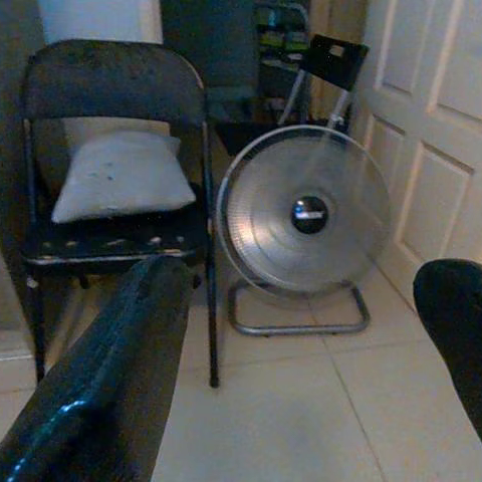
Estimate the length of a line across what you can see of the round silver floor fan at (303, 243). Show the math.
Physical span ≈ 53.5 cm
Endpoints: (301, 125), (305, 333)
Apparent span = √((305 − 301)² + (333 − 125)²) = 208 px
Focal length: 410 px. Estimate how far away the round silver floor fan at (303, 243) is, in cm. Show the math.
Depth = focal length × physical span ÷ apparent span = 410 × 53.5 ÷ 208 = 105.5 cm
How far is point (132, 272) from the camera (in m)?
0.08
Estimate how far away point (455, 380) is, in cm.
8.9
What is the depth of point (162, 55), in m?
0.89
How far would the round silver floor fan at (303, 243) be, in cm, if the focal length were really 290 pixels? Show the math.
Depth = focal length × physical span ÷ apparent span = 290 × 53.5 ÷ 208 = 74.6 cm
